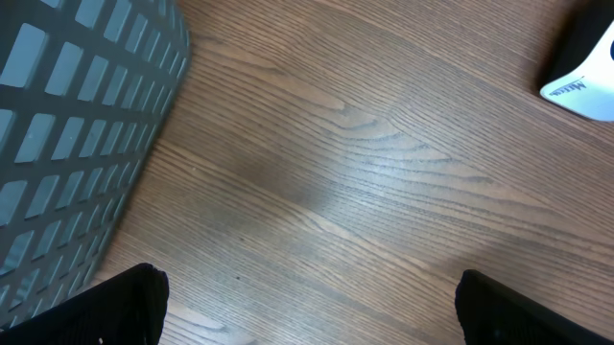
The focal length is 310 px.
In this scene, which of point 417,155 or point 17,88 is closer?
point 17,88

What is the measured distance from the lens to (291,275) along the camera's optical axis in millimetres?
350

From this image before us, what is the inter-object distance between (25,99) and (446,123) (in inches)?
13.57

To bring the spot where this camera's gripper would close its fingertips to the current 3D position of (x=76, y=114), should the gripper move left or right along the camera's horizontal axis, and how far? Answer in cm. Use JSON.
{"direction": "left", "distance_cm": 13.0}

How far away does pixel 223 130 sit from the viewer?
0.34 meters

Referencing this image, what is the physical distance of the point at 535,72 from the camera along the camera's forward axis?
33.9 centimetres

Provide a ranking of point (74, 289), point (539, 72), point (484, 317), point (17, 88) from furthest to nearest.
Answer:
point (539, 72) → point (74, 289) → point (17, 88) → point (484, 317)

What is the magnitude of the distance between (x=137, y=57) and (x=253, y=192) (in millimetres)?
175

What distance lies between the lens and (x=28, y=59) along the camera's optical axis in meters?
0.13

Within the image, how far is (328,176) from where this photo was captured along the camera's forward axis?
13.50 inches

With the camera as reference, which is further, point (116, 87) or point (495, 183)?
point (495, 183)

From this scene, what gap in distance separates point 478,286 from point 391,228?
269 mm

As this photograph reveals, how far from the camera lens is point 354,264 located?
0.35 metres

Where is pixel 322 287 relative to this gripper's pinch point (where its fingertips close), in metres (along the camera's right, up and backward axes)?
(0.017, -0.095, -0.257)

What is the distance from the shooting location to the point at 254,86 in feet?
1.10

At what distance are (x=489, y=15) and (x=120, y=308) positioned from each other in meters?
0.41

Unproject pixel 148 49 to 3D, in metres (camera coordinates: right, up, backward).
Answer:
(-0.114, 0.089, -0.220)

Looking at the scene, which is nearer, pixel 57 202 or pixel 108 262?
pixel 57 202

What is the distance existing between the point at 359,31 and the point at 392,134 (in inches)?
4.60

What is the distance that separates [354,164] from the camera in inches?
13.49

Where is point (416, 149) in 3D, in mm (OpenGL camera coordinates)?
(119, 26, -343)

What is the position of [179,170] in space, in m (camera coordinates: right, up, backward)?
(-0.141, 0.004, -0.340)

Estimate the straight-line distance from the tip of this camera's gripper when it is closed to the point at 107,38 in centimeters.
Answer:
17.3

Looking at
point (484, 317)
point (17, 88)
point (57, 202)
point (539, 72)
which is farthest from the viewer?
point (539, 72)

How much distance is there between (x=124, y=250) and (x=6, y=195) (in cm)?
21.8

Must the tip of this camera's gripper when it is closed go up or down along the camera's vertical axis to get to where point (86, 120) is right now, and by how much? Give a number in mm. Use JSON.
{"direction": "up", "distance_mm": 66}

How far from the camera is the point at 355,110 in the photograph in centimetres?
33.9
